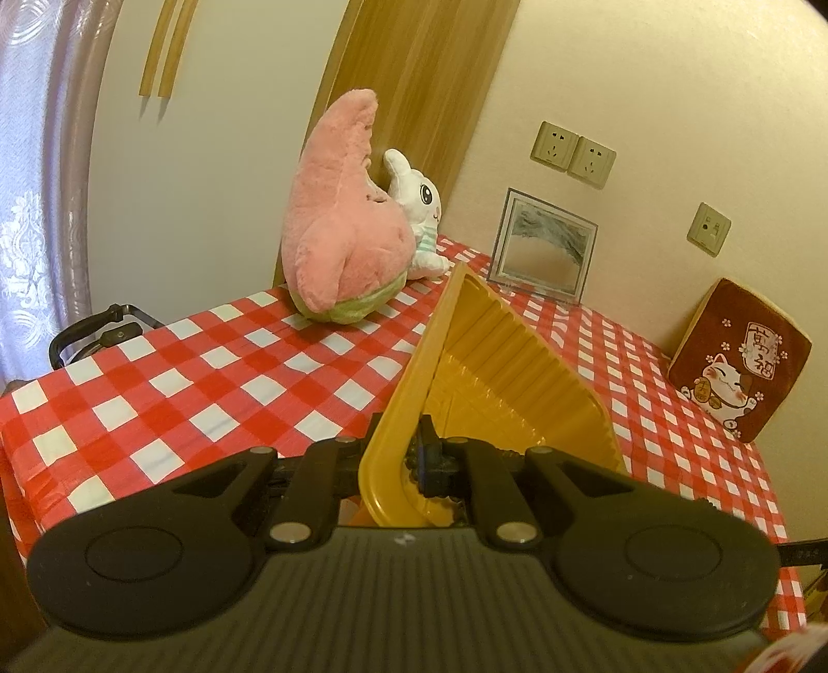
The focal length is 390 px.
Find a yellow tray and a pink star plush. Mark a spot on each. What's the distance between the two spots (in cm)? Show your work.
Yellow tray: at (497, 363), depth ~ 33.7 cm
Pink star plush: at (337, 233), depth ~ 33.2 cm
Offset across the image ~ 18.3 cm
Depth offset = 33.7 - 33.2 = 0.5 cm
Total distance = sqrt(offset across the image**2 + depth offset**2) = sqrt(18.3**2 + 0.5**2) = 18.3 cm
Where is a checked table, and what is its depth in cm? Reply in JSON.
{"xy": [207, 373], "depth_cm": 28.3}
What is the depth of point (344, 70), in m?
0.354
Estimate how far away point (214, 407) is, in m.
0.257
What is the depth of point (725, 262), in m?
0.609
